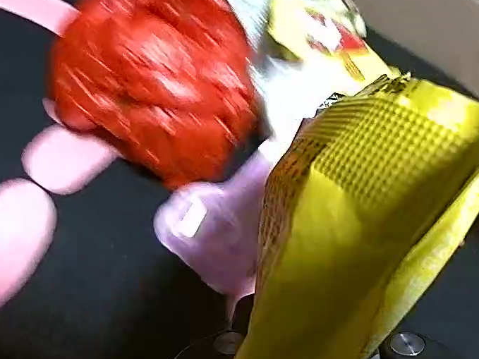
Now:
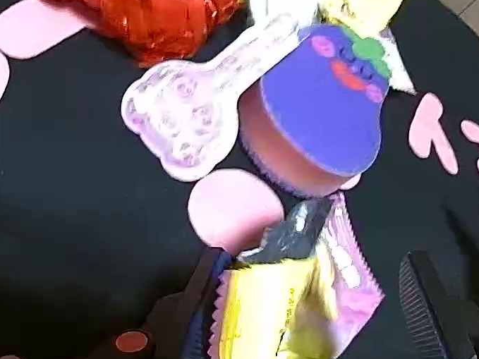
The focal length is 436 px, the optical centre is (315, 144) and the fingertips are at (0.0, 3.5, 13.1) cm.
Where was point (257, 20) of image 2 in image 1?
[268, 134]
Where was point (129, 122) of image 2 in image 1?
[168, 245]
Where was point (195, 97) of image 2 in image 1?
[222, 219]
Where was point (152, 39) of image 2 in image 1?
[176, 165]
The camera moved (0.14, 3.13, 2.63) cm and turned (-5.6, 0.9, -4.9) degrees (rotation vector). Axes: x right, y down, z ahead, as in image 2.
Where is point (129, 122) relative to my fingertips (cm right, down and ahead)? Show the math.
Same point in image 1: (168, 245)
Lens distortion: too large to triangulate
Depth ≈ 17.1 cm
Right of the camera ≈ -7.8 cm
Down from the camera ≈ -0.9 cm
From the fingertips = (right, down, depth) - fingertips = (-7.8, -0.9, 17.1) - (0.0, 3.5, 13.1) = (-7.8, -4.4, 4.0) cm
Is that point where the fingertips would close? no
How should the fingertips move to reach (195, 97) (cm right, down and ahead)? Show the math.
Same point in image 1: (222, 219)
Lens distortion: small
With the camera's turn undone = (222, 219) rotated by (5.6, -0.9, 4.9) degrees = (212, 168)
Parallax in y = 168 - 97 = 71 px
Pixels from centre = 168 - 144 = 24 px
Depth = (focal length · move down - pixels from centre · move ahead) / parallax = (436 · 3.13 - 24 · 2.63) / 71 = (1364.68 - 63.12) / 71 = 1301.56 / 71 = 18.3 cm
Right of the camera ≈ -5.2 cm
Down from the camera ≈ -2.0 cm
From the fingertips = (right, down, depth) - fingertips = (-5.2, -2.0, 18.3) - (0.0, 3.5, 13.1) = (-5.2, -5.5, 5.2) cm
Is that point where the fingertips would close? no
